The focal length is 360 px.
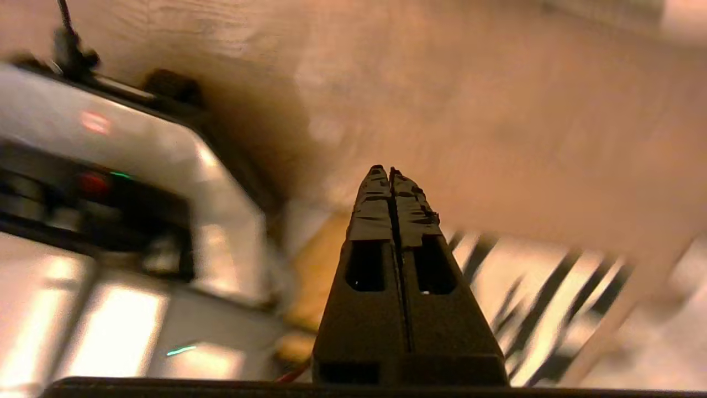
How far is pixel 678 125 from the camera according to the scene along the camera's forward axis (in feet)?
2.063

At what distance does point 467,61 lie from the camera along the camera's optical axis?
61.3 centimetres

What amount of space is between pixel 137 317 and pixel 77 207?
26.8 cm

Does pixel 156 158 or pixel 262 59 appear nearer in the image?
pixel 156 158

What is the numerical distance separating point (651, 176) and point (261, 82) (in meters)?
0.753

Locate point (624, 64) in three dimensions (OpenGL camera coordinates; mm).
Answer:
(460, 232, -598)

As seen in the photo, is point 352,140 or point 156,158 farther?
point 352,140

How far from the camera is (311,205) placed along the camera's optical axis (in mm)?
737

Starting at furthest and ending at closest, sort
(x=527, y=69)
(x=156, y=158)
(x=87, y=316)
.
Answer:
(x=527, y=69)
(x=156, y=158)
(x=87, y=316)

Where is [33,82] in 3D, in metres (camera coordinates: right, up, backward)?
(-0.372, 0.137, -0.407)

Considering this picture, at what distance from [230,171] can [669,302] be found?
926mm

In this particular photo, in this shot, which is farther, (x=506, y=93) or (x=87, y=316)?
(x=506, y=93)

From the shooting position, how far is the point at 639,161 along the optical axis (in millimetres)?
657

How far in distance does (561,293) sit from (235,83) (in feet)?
2.609

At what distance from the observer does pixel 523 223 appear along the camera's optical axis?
0.717 metres

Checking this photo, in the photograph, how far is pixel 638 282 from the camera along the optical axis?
2.440ft

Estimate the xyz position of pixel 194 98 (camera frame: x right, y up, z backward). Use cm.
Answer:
(-28.3, 18.0, -62.4)

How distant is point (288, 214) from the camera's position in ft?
2.420

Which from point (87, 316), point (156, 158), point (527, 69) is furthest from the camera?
point (527, 69)

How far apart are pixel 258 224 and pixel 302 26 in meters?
0.356

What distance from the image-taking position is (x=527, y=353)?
82.2 cm

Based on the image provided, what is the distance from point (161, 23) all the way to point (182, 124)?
337 millimetres

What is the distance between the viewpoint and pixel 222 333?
32.9 centimetres
